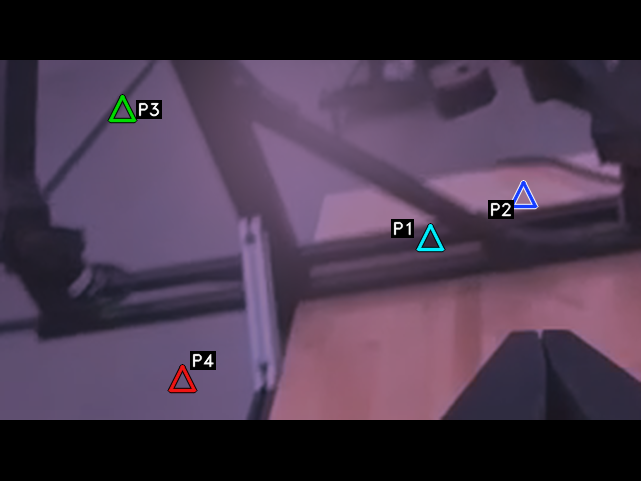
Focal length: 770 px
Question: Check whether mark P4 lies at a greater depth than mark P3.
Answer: no

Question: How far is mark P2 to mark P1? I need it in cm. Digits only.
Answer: 11.8

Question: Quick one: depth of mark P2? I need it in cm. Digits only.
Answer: 79.5

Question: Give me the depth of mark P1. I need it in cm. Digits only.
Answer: 76.5

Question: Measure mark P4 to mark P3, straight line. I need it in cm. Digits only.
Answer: 192.0

